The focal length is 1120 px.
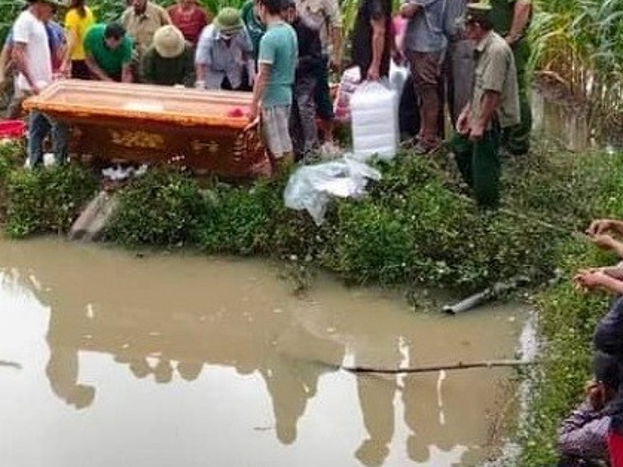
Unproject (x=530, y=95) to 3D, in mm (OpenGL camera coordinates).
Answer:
(1858, 1172, -9597)

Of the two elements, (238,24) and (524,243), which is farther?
(238,24)

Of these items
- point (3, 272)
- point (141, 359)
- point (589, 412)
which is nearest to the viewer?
point (589, 412)

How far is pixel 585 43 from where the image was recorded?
29.0 feet

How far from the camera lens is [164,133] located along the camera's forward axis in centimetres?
773

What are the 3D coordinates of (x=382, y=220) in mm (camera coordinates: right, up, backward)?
(444, 79, -6996)

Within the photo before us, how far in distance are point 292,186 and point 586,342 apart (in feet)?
9.05

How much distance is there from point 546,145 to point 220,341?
3.16m

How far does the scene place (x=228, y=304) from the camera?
22.8ft

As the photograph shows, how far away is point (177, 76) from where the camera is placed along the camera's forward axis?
28.4 feet

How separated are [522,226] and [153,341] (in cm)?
238

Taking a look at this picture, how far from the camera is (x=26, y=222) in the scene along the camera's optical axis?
801 cm

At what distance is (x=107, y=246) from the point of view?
781 centimetres

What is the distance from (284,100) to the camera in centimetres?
753

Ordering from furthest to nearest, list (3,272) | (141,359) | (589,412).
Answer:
(3,272), (141,359), (589,412)

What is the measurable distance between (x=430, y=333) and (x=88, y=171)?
303 centimetres

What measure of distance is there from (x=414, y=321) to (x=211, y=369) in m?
1.24

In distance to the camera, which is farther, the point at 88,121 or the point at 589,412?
the point at 88,121

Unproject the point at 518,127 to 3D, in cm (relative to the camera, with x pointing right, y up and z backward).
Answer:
(142, 73, -775)

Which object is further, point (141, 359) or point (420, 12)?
point (420, 12)

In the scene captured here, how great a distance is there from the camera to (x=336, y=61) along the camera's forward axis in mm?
8776

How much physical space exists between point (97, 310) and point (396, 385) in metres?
2.08

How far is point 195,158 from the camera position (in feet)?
25.7
